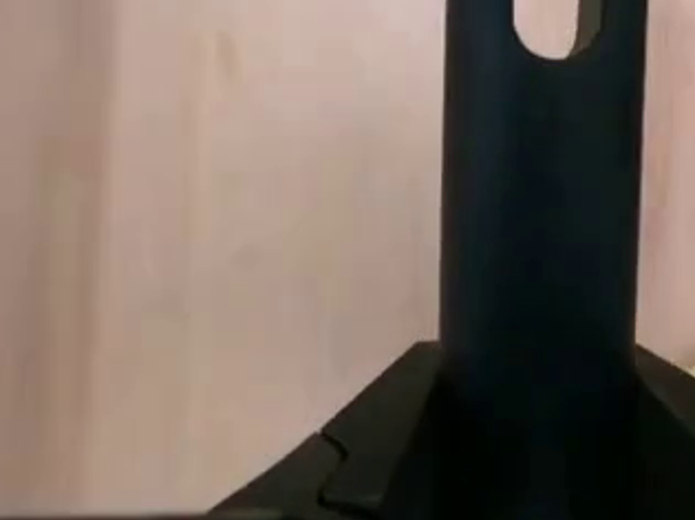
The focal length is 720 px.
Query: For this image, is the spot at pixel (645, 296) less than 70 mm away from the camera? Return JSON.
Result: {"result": false}
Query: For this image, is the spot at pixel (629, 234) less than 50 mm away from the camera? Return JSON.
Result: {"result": false}
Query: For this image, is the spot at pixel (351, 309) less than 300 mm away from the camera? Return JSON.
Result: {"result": true}
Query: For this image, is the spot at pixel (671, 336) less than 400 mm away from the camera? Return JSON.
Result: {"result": true}
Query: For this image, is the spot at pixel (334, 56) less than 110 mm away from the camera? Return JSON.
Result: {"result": false}
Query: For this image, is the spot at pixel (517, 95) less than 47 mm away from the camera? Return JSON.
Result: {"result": false}
